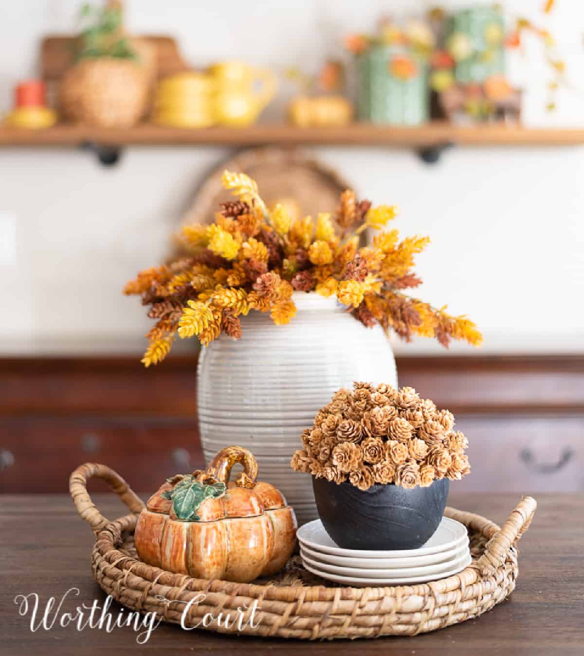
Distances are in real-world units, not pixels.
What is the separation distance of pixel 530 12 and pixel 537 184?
1.84 ft

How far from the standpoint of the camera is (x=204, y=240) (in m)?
1.01

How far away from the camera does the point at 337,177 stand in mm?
2664

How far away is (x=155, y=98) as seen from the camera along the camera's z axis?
8.74 ft

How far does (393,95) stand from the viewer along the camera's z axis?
2531 millimetres

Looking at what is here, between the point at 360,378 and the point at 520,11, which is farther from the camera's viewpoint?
the point at 520,11

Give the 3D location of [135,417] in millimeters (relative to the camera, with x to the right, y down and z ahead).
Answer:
(-417, 238, 2205)

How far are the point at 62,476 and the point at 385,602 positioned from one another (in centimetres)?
168

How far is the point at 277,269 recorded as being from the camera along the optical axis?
0.94m

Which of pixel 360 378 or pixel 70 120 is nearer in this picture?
pixel 360 378

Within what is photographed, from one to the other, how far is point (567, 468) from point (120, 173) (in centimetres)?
169

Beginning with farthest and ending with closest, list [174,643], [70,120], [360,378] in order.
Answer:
1. [70,120]
2. [360,378]
3. [174,643]

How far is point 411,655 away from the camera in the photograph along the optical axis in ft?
2.08

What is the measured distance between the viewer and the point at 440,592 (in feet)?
2.26

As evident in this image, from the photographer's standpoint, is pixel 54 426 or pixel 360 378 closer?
pixel 360 378

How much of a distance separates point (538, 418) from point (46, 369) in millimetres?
1313

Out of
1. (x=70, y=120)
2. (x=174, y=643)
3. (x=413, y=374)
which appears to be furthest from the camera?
(x=70, y=120)

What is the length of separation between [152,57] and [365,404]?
2.22 metres

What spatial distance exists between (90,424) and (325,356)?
1413 millimetres

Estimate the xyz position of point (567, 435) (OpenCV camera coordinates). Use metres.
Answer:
(0.73, 0.28, 2.18)

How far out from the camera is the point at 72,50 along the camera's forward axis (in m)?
2.71

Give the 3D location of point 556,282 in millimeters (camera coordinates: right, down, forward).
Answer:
(894, -153, 2787)

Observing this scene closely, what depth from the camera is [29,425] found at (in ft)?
7.26
